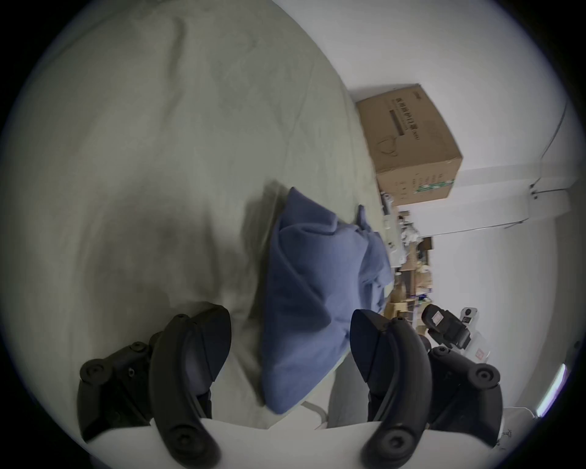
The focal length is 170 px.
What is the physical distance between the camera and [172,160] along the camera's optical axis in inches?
2.79

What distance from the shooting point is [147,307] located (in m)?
0.054

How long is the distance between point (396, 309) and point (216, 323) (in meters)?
1.674

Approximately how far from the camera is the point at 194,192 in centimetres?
8.2

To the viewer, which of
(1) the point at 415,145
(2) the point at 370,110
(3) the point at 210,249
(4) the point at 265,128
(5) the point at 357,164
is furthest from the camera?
(2) the point at 370,110

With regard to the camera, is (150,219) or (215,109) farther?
(215,109)

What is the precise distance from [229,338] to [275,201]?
105mm

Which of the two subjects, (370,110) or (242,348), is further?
(370,110)

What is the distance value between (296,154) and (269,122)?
45mm

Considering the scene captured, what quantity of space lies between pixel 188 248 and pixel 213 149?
6.2 centimetres

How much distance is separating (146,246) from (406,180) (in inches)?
40.96

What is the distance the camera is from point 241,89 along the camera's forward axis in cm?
11.3

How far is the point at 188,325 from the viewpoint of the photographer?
0.066 metres

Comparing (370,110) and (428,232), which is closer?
(370,110)

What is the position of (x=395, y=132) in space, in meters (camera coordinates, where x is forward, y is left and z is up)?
(0.725, -0.550, 0.557)

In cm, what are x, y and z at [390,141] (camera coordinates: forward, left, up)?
(73.8, -51.6, 49.9)

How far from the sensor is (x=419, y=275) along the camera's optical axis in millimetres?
2032

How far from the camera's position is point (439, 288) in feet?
6.666

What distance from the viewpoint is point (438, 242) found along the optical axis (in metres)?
2.196

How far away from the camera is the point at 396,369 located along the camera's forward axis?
45 mm

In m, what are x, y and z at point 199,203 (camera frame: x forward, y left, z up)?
(0.083, 0.050, 0.017)

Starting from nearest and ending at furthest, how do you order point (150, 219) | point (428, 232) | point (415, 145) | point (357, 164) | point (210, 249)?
point (150, 219) < point (210, 249) < point (357, 164) < point (415, 145) < point (428, 232)

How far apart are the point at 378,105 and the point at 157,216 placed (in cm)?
123.2
